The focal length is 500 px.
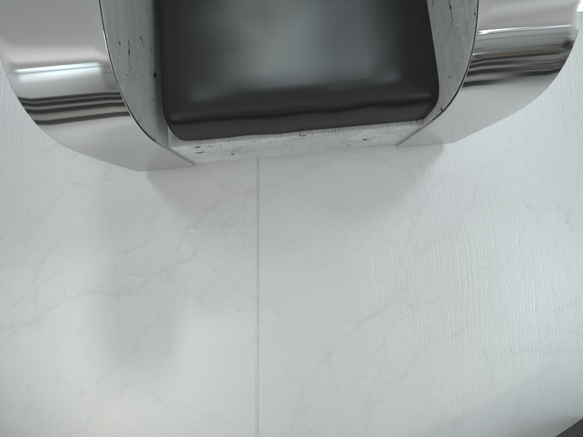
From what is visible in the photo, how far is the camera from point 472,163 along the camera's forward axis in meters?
1.34

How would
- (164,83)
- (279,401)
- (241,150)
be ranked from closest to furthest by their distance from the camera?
(164,83)
(241,150)
(279,401)

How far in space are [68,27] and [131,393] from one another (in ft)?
3.20

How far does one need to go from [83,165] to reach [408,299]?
0.93 metres

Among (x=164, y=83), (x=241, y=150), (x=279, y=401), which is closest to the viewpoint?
(x=164, y=83)

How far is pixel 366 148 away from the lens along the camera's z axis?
1.34 meters

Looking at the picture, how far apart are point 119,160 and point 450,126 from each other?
687mm

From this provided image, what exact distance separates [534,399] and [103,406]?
3.68 feet

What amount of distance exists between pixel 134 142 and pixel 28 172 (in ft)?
1.99

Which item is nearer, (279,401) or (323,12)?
(323,12)

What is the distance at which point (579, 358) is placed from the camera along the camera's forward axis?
1.32 metres

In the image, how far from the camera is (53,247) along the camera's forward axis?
4.36 ft

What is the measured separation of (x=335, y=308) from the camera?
1324 millimetres

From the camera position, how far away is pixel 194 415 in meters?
1.32

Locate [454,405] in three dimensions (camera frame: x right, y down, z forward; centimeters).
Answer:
(42, 53, 132)

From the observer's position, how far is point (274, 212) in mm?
1332

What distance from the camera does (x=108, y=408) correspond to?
51.8 inches

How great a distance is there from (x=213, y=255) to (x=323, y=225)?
300mm

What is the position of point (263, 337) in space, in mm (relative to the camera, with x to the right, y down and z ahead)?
(-74, 350, 1321)

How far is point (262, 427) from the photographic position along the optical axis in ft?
4.31

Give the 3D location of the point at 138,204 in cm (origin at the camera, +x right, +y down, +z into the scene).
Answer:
(-40, 0, 133)

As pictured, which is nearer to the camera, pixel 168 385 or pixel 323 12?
pixel 323 12

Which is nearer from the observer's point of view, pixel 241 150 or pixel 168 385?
pixel 241 150
